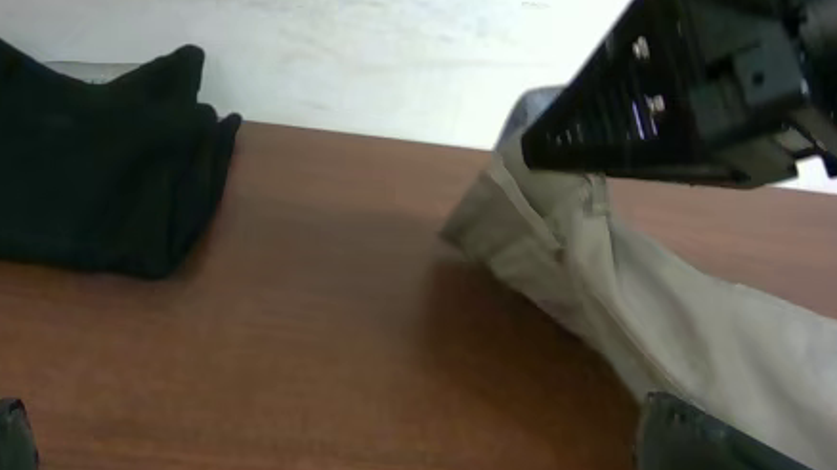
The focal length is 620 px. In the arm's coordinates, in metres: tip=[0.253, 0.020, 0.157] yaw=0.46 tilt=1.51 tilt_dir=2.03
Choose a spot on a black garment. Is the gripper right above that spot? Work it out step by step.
Black garment: pixel (18, 163)
Going straight down, the gripper lands: below the picture
Offset right in the picture: about -0.221 m
Offset up in the picture: about 0.340 m
Picture right, in the arm's axes = (cos(yaw), sin(yaw)) = (cos(0.46), sin(0.46)) = (0.896, 0.444)
Picture up, in the arm's axes = (-sin(yaw), cos(yaw)) = (-0.444, 0.896)
Move = offset right * picture right + offset up * picture up = -0.221 * (0.896, 0.444) + 0.340 * (-0.444, 0.896) = (-0.349, 0.207) m
New position = tip + move = (0.253, 0.020) + (-0.349, 0.207) = (-0.096, 0.227) m
Distance to move = sqrt((-0.349)^2 + 0.207^2) = 0.406 m
Lined up (within 0.02 m)? 0.406 >= 0.02, so no
